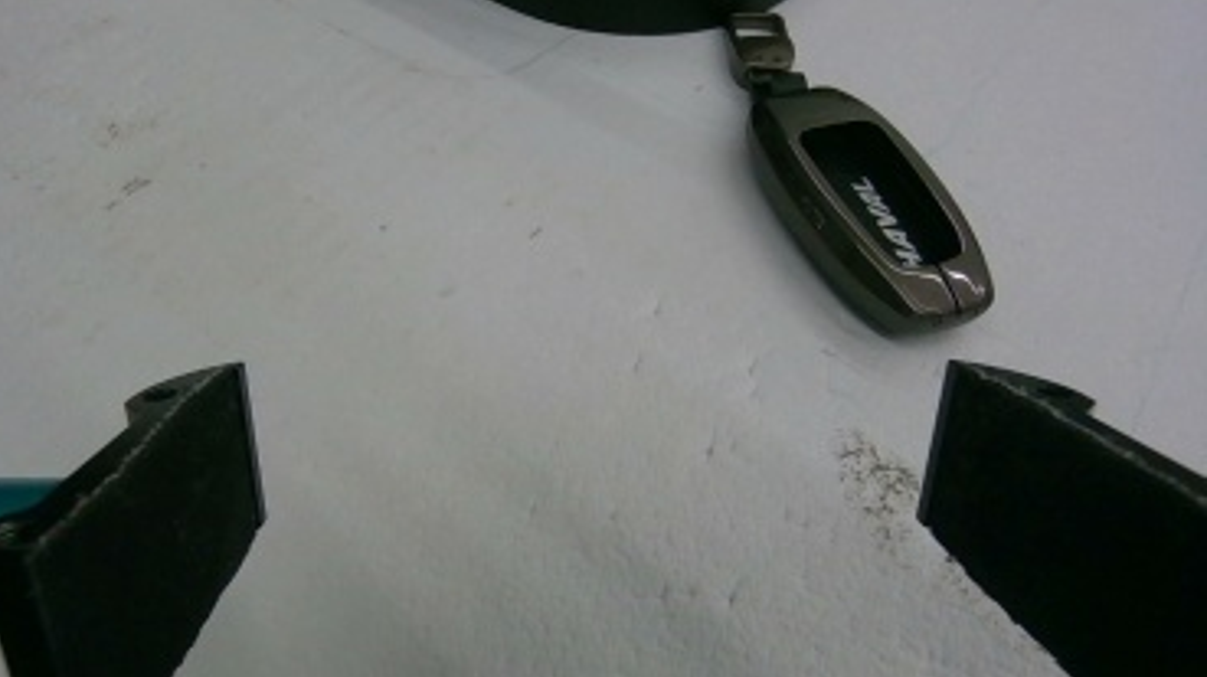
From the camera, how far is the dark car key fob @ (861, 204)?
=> 0.190 metres
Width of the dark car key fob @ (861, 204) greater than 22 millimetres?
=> yes
